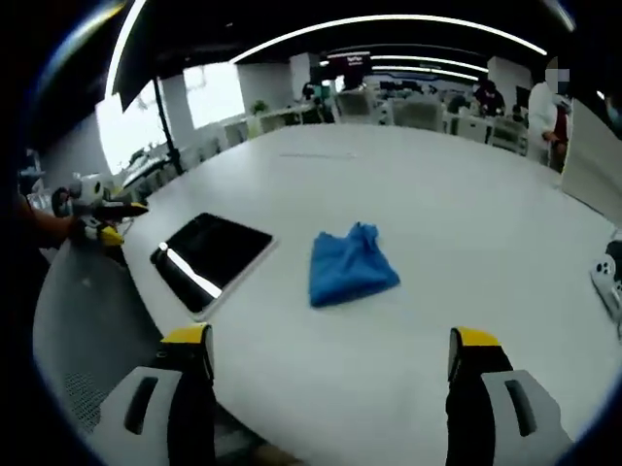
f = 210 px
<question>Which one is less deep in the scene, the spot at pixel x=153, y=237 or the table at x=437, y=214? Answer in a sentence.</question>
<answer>Checking the spot at pixel x=153, y=237 against the table at x=437, y=214, the one with less depth is the table at x=437, y=214.</answer>
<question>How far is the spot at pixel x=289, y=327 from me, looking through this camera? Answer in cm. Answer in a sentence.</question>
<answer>The distance from the camera to the spot at pixel x=289, y=327 is 18.7 cm.</answer>
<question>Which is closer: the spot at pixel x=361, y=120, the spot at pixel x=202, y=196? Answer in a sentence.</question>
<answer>In this photo, of the spot at pixel x=361, y=120 and the spot at pixel x=202, y=196, the one closer to the camera is the spot at pixel x=202, y=196.</answer>
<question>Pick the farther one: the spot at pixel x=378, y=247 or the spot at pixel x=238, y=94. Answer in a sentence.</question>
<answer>Of the spot at pixel x=378, y=247 and the spot at pixel x=238, y=94, the one sitting further away is the spot at pixel x=238, y=94.</answer>
